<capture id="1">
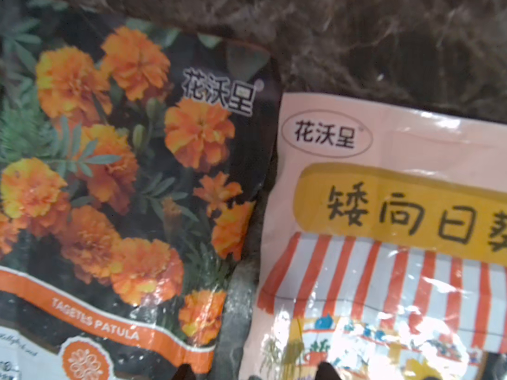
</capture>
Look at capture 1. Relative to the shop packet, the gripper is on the left.
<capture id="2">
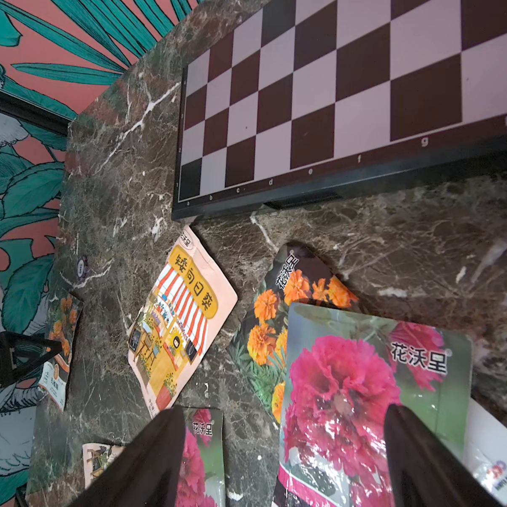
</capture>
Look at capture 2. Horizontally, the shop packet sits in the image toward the right.
